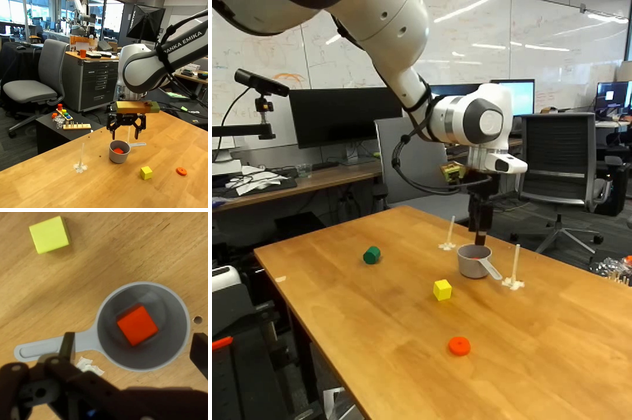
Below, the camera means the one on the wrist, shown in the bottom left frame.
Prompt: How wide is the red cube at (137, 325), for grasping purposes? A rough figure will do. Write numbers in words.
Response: Three centimetres

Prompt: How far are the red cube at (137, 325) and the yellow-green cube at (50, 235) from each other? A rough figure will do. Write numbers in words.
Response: Thirteen centimetres

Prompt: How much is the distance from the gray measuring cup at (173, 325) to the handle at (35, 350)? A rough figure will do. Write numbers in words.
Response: Fourteen centimetres

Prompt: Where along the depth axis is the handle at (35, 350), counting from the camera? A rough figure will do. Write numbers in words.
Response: Twenty-one centimetres

